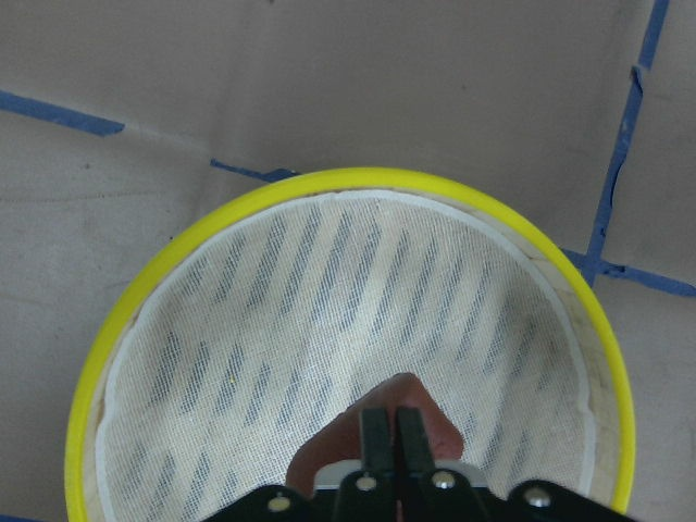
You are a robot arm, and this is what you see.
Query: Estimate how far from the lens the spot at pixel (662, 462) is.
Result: About 34.2 centimetres.
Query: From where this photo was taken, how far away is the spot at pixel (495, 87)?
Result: About 31.3 centimetres.
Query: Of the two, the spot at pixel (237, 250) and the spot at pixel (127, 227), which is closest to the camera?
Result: The spot at pixel (237, 250).
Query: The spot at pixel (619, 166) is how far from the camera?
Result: About 32.6 centimetres.
